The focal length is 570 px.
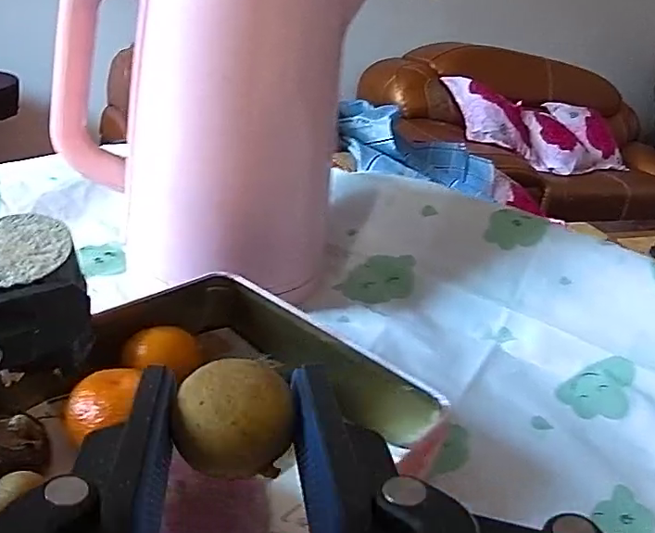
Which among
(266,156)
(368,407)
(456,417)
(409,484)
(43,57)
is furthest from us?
(43,57)

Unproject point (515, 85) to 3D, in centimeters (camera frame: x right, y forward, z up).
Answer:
(102.9, 281.4, 93.3)

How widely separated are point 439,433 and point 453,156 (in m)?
1.45

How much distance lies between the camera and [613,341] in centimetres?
35.8

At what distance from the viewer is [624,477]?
26.8cm

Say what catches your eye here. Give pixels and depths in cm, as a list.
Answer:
- yellow-brown fruit (233, 418): 10.2 cm
- tray (315, 339): 27.2 cm

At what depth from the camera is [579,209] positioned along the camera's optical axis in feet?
7.77

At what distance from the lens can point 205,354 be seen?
299mm

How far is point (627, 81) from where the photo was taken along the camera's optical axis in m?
3.61

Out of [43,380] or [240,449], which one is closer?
[240,449]

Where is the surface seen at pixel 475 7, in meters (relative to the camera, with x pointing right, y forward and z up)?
(0.867, 2.850, 1.397)

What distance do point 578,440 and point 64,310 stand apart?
0.28 meters

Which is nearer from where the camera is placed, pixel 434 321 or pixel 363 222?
pixel 434 321

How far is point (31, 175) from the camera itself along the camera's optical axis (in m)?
0.42

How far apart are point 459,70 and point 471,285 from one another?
2.52m

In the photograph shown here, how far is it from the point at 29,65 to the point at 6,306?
235.7 cm

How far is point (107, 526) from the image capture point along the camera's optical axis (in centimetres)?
7.2

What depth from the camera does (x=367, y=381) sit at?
0.26 meters
